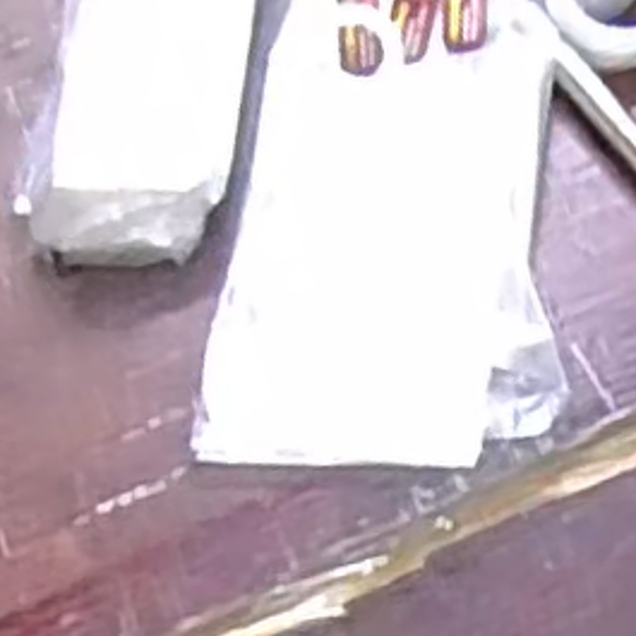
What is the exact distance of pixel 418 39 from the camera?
61.8 centimetres

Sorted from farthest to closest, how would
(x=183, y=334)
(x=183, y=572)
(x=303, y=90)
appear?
(x=303, y=90) → (x=183, y=334) → (x=183, y=572)

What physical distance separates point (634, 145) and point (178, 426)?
8.35 inches

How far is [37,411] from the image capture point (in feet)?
1.790

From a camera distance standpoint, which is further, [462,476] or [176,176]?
[176,176]

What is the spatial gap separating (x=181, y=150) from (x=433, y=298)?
11.9 centimetres

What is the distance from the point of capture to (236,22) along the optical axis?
2.028ft

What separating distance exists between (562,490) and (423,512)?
0.050 metres

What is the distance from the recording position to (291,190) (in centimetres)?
58.2

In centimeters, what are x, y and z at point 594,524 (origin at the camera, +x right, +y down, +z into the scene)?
(9.5, 7.1, 49.3)

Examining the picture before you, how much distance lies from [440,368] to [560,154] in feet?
0.364

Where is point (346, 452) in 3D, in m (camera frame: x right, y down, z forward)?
(0.011, 0.048, 0.519)

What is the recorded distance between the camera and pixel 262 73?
61.9 centimetres

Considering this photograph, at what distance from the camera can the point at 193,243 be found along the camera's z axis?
0.575 metres

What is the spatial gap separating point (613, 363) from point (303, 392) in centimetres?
11.5

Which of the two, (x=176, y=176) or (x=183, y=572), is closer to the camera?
(x=183, y=572)

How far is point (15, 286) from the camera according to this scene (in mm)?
579

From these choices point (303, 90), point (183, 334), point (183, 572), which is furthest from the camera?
point (303, 90)

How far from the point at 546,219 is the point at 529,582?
15.3cm

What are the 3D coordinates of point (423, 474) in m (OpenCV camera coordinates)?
(0.037, 0.055, 0.508)

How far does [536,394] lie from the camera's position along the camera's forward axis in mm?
510

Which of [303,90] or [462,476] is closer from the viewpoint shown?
[462,476]

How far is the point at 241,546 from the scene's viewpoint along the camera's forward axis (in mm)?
506
